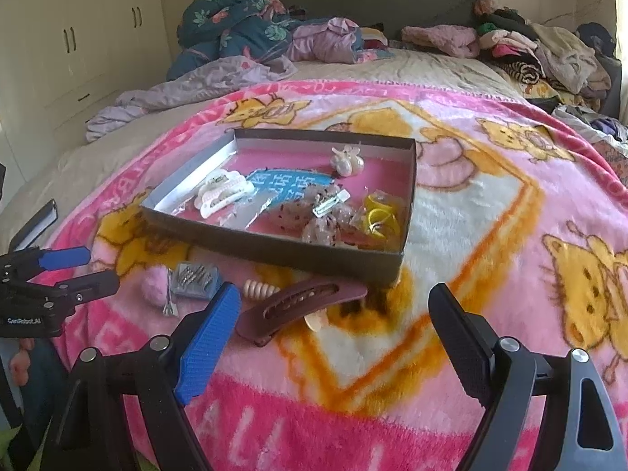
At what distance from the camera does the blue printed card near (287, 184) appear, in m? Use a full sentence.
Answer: The distance between the lens and the blue printed card near (287, 184) is 0.354 m.
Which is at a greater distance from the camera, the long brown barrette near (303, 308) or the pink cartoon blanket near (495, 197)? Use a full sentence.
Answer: In terms of distance to the camera, between the long brown barrette near (303, 308) and the pink cartoon blanket near (495, 197) the larger belongs to the pink cartoon blanket.
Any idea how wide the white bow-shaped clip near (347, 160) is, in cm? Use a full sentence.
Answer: The breadth of the white bow-shaped clip near (347, 160) is about 4.1 cm.
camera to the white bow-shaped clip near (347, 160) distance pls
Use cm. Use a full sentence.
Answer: In camera coordinates, the white bow-shaped clip near (347, 160) has a depth of 35.6 cm.
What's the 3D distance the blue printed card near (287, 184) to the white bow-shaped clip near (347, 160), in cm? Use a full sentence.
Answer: The straight-line distance between the blue printed card near (287, 184) and the white bow-shaped clip near (347, 160) is 8.3 cm.
